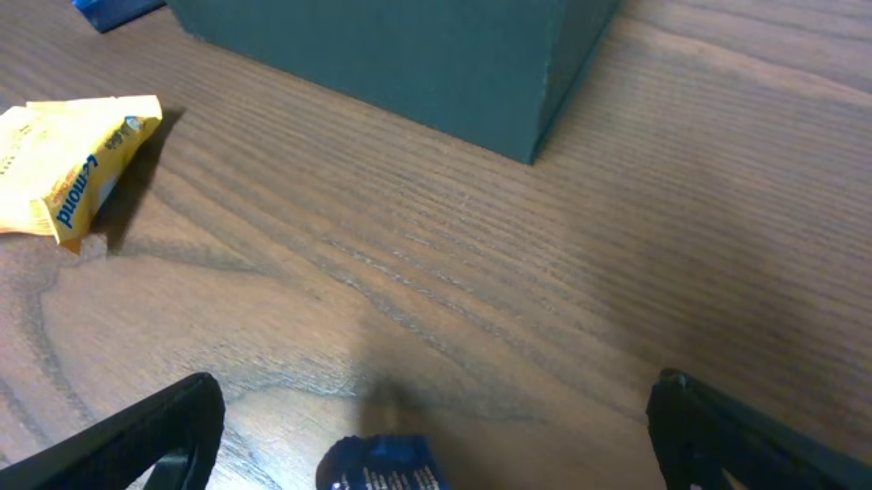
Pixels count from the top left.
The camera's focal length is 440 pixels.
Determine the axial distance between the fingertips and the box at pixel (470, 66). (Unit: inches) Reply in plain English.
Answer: The remaining forward travel before the fingers are even with the box at pixel (470, 66) is 3.7 inches.
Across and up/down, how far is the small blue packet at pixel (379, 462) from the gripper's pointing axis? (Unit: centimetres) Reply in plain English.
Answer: To line the gripper up with the small blue packet at pixel (379, 462) in its own frame, it should move 1.4 centimetres left and 3.2 centimetres down.
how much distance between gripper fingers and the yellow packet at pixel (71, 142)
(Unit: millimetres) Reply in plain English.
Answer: The yellow packet at pixel (71, 142) is located 181 millimetres from the end effector's fingertips.
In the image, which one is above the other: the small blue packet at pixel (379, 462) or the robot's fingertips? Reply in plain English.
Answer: In the image, the robot's fingertips are above the small blue packet at pixel (379, 462).
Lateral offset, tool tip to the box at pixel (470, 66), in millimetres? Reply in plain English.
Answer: With respect to the gripper tips, the lateral displacement of the box at pixel (470, 66) is 13 millimetres right.
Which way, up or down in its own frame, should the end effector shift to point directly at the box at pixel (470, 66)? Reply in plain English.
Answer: For pointing at the box at pixel (470, 66), the required vertical shift in the tool frame is up.
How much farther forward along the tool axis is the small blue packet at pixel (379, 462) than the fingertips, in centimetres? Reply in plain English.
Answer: The approach-axis offset between the TCP and the small blue packet at pixel (379, 462) is 1.1 centimetres.
